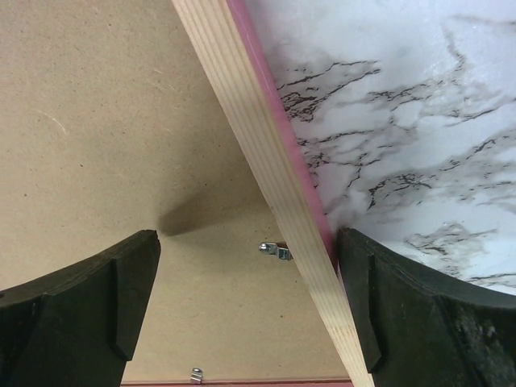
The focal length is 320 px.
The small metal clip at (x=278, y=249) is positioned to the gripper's right.
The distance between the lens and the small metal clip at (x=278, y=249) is fifteen centimetres.
